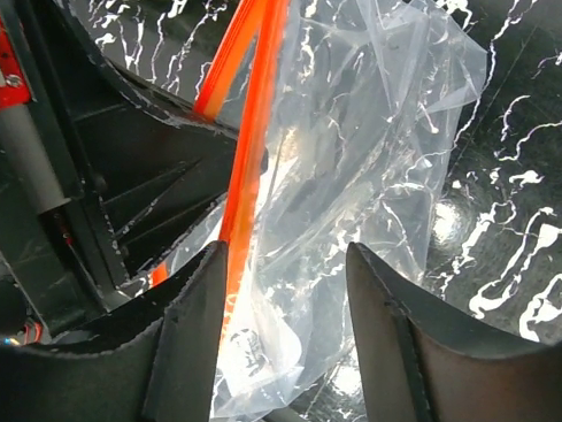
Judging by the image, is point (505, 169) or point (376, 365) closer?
point (376, 365)

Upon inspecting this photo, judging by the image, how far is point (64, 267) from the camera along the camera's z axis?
4.65 inches

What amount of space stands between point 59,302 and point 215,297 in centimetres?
4.1

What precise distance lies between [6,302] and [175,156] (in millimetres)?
426

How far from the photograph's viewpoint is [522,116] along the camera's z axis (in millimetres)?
350

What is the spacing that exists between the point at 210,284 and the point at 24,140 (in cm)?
5.6

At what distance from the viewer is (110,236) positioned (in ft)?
0.427

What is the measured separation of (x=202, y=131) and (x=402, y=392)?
10.4 cm

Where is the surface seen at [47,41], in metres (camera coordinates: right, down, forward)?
(-0.050, -0.036, 0.094)

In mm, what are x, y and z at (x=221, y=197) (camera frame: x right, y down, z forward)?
(-24, -6, 180)

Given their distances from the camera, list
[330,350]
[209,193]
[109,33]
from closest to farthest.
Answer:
1. [209,193]
2. [330,350]
3. [109,33]

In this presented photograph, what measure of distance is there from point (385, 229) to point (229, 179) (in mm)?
240

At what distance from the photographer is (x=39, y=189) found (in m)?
0.103

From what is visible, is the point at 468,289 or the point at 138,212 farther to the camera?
the point at 468,289

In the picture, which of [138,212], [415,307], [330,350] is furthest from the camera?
[330,350]

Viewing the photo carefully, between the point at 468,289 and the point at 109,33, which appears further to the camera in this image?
the point at 109,33

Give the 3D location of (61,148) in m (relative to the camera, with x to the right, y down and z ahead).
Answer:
(-0.050, -0.014, 0.102)

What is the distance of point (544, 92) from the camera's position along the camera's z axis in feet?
1.126

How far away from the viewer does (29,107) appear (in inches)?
3.61

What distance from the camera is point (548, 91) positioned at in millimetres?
342

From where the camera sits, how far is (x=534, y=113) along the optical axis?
1.137ft

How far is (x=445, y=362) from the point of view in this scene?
0.059 metres

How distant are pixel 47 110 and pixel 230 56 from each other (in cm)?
7.4
